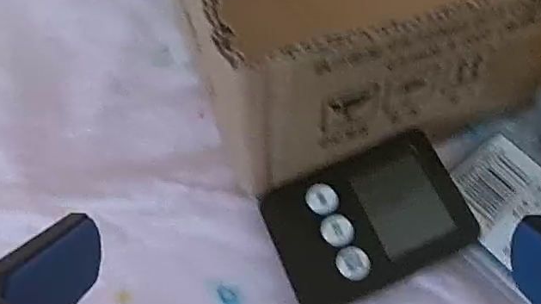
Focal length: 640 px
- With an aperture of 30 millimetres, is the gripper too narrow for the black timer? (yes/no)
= Yes
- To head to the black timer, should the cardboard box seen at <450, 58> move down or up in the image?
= down
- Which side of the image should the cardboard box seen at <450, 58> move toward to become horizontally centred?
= left
